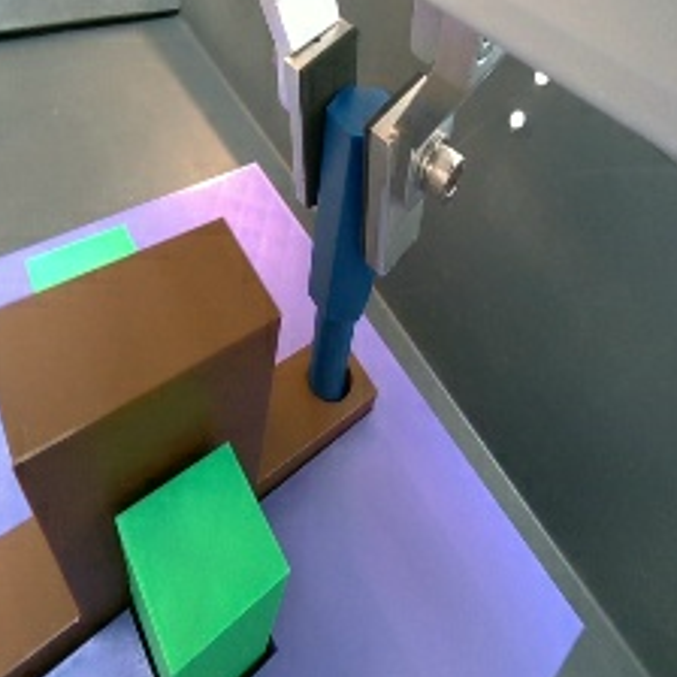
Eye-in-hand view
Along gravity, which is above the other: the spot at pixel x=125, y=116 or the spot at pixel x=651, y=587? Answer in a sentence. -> The one that's higher is the spot at pixel x=651, y=587.
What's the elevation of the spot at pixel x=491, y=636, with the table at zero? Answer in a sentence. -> Relative to the table, the height of the spot at pixel x=491, y=636 is 2.1 inches.
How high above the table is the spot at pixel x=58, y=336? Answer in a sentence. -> Measured up from the table, the spot at pixel x=58, y=336 is at 5.2 inches.
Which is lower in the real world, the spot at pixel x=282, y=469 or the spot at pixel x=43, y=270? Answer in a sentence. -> The one that's lower is the spot at pixel x=282, y=469.
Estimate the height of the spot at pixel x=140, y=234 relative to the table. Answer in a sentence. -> Measured up from the table, the spot at pixel x=140, y=234 is at 2.1 inches.
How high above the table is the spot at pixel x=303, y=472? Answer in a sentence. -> The spot at pixel x=303, y=472 is 2.1 inches above the table.
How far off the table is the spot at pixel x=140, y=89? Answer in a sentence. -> Measured up from the table, the spot at pixel x=140, y=89 is at 0.0 inches.
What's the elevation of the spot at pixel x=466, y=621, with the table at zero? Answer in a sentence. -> Relative to the table, the height of the spot at pixel x=466, y=621 is 2.1 inches.
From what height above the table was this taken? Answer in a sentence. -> The lens's height over the table is 8.7 inches.
